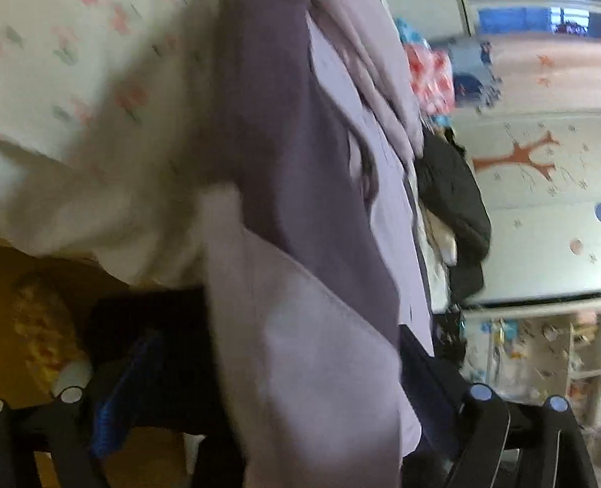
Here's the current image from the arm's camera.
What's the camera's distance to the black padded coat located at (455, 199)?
0.828 m
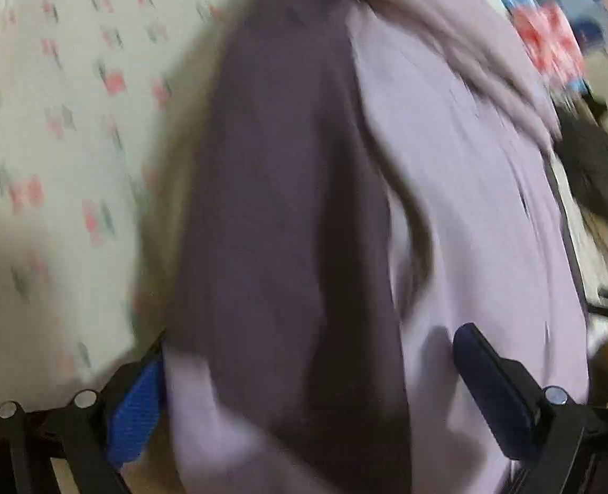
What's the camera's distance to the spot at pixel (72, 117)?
0.101 m
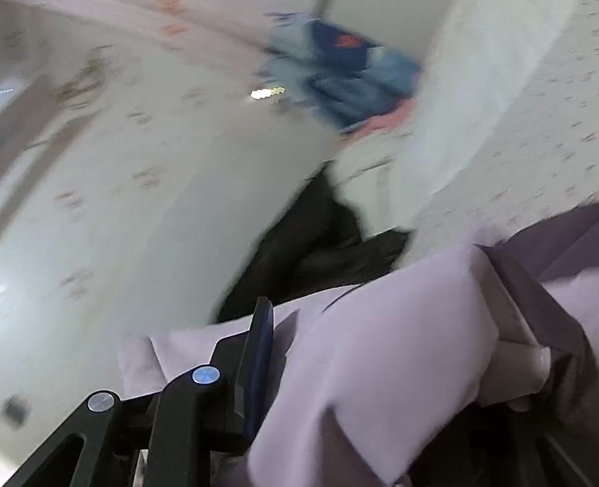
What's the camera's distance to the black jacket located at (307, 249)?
0.917 m
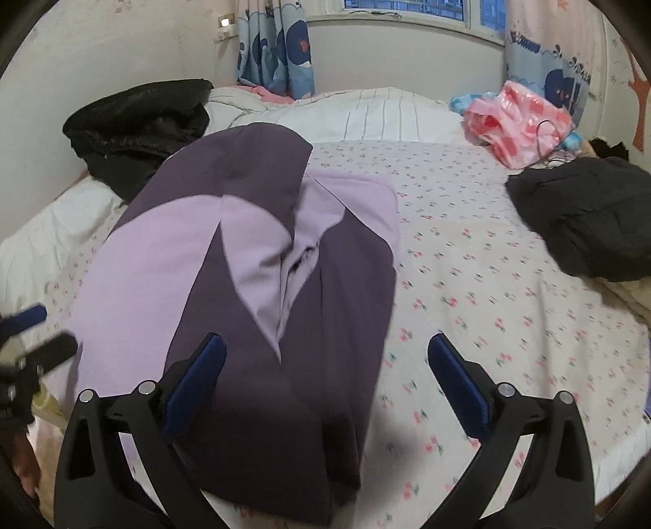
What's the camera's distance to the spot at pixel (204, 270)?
0.135 m
